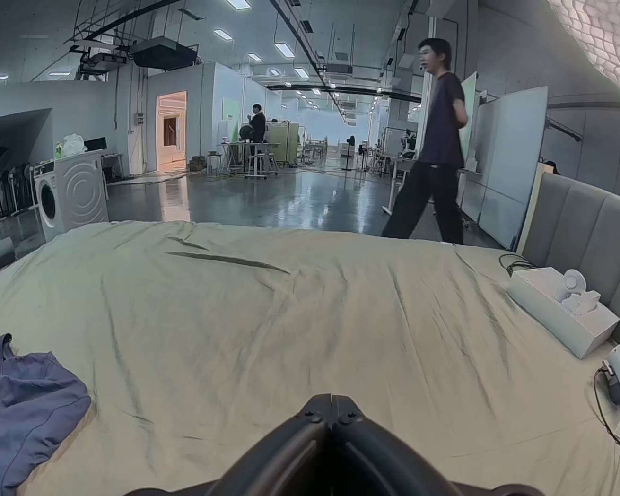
the spot at pixel (293, 217) distance to camera = 3.02 meters
deeper of the spot at pixel (330, 160) and the spot at pixel (292, 219) = the spot at pixel (330, 160)
the spot at pixel (292, 401) depth estimate = 0.30 meters
the spot at pixel (336, 120) z-depth = 6.36 meters
the spot at pixel (292, 203) distance to camera = 3.60 meters
